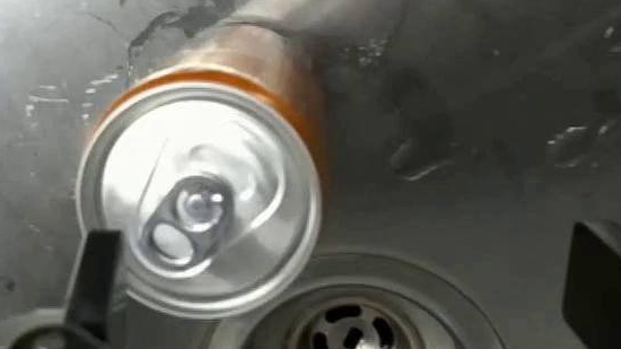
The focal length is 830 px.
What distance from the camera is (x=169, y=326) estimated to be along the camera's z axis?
0.989 ft

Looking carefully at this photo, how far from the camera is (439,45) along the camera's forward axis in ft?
0.89

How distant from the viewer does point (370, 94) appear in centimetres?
27.6

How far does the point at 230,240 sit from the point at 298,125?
29mm

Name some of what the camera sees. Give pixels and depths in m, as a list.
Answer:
- can [202, 203]: 0.177 m

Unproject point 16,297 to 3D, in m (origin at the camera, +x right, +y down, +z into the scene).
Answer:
(-0.109, 0.046, 0.297)

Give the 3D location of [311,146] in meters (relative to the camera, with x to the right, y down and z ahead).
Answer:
(0.000, -0.006, 0.176)

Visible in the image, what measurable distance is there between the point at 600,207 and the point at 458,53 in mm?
68

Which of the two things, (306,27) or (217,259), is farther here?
(306,27)

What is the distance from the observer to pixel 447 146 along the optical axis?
280mm

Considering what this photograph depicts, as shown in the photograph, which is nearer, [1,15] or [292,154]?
[292,154]

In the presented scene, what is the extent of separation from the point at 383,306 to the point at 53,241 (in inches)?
4.83

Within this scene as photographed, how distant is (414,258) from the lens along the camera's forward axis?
29.2 centimetres

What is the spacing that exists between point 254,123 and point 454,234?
0.13 m

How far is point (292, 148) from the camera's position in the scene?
6.86 inches

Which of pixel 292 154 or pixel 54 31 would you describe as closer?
pixel 292 154

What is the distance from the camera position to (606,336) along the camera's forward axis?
15.6 cm

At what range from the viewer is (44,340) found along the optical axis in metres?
0.11
